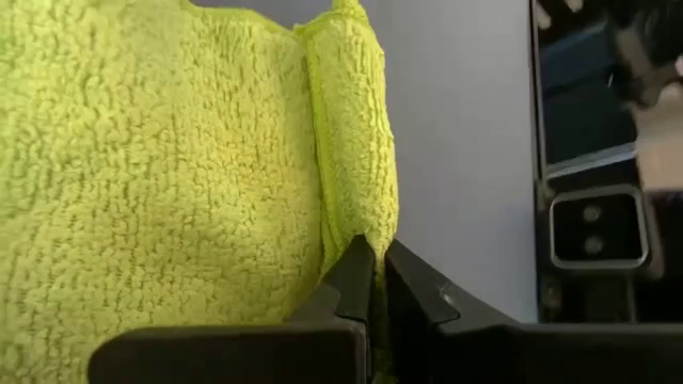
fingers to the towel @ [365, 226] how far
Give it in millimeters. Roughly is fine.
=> 13 mm
